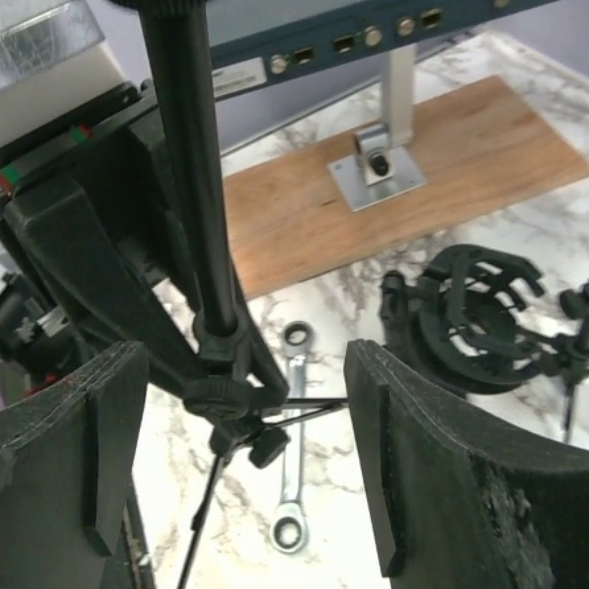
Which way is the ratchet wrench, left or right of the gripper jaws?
right
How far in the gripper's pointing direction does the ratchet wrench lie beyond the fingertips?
around 46 mm
